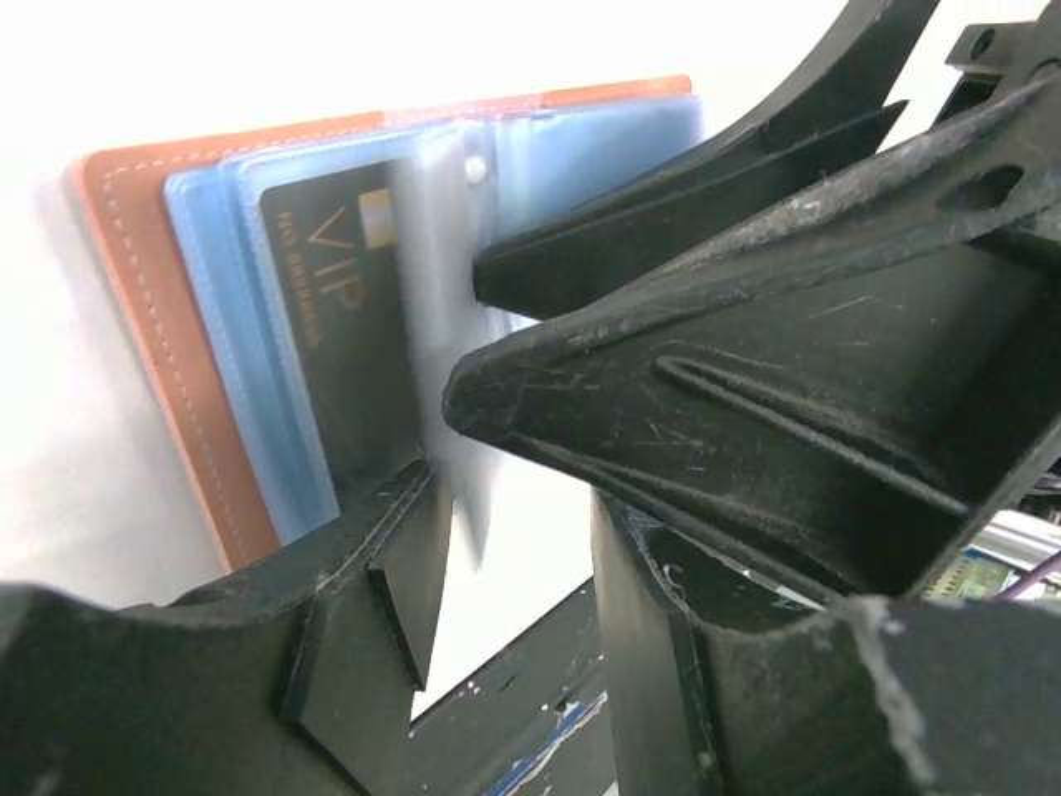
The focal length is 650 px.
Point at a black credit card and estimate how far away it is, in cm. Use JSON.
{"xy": [329, 223], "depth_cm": 12.8}
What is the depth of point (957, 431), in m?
0.10
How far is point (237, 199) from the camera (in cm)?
11.5
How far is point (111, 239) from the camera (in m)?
0.11
